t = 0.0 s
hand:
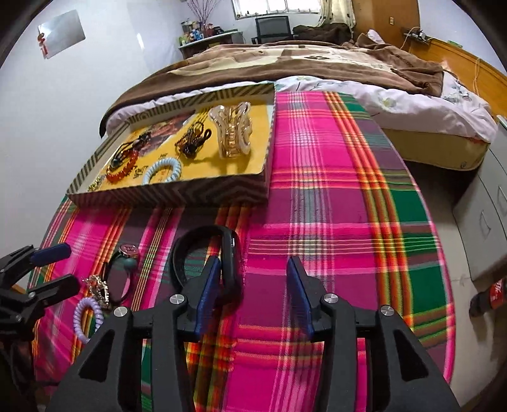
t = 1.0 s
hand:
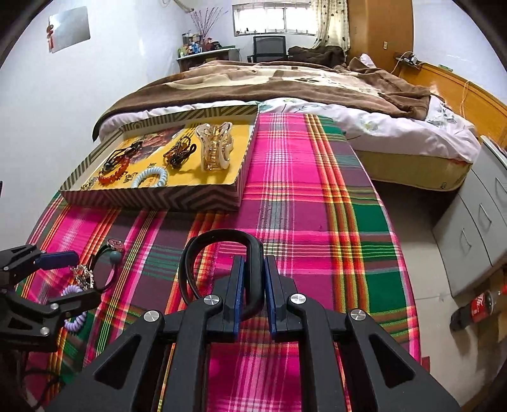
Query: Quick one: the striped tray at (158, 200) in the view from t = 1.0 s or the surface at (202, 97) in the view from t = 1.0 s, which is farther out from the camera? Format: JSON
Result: {"answer": "surface at (202, 97) in the view from t = 1.0 s"}
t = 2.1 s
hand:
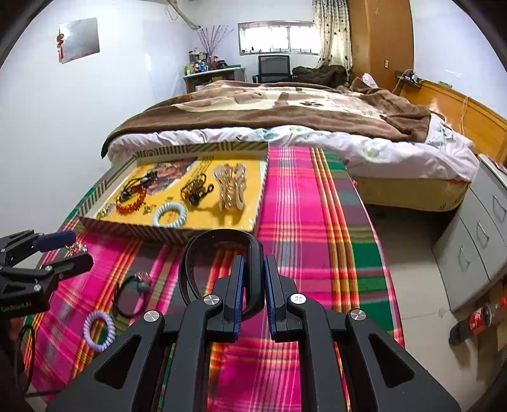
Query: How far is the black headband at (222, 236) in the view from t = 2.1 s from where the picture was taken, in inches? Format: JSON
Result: {"answer_in": 5.4}
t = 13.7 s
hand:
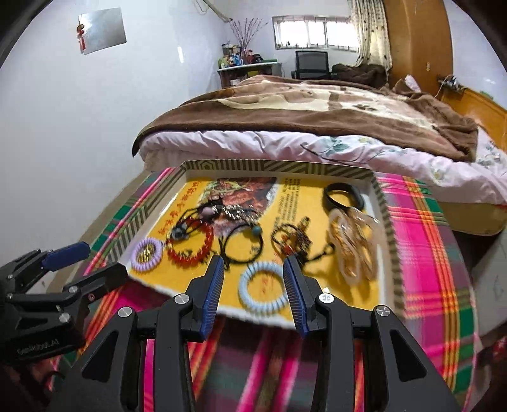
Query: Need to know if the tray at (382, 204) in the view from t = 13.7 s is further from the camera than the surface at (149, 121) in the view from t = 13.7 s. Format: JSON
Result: {"answer": false}
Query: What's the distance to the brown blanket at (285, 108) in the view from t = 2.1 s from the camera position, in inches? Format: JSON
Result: {"answer_in": 33.1}
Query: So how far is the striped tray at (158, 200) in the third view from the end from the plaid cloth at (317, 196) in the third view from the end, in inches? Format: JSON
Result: {"answer_in": 6.6}
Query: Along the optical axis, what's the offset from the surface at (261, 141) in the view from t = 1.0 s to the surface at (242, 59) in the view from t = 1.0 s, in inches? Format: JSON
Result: {"answer_in": 69.7}
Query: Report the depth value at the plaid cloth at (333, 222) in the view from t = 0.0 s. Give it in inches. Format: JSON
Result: {"answer_in": 5.7}
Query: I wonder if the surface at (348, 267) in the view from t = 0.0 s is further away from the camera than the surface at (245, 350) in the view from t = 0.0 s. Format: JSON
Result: {"answer": true}
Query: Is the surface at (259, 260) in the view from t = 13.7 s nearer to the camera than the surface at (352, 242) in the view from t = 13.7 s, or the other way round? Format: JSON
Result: {"answer": "surface at (352, 242) in the view from t = 13.7 s"}
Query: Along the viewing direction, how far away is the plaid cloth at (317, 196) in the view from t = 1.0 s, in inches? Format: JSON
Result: {"answer_in": 7.9}
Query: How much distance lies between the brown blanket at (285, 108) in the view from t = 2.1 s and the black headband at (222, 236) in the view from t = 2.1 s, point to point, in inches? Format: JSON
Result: {"answer_in": 35.3}
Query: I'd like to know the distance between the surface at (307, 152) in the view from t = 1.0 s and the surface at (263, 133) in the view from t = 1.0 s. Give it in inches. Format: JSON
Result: {"answer_in": 3.6}
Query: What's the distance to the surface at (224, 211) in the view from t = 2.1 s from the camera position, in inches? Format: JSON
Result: {"answer_in": 10.6}
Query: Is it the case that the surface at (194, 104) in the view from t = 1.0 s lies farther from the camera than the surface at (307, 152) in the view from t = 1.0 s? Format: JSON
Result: {"answer": true}
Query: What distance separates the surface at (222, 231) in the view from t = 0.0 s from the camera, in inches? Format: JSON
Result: {"answer_in": 5.6}
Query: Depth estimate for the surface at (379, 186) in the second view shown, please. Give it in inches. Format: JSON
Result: {"answer_in": 35.3}
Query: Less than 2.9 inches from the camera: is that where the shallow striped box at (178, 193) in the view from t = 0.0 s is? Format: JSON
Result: {"answer": false}
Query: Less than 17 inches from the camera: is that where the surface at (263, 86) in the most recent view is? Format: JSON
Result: {"answer": false}
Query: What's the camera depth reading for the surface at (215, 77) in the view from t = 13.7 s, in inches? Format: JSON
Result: {"answer_in": 79.3}
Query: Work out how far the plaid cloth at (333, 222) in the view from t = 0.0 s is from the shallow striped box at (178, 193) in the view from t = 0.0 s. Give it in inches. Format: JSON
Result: {"answer_in": 5.3}
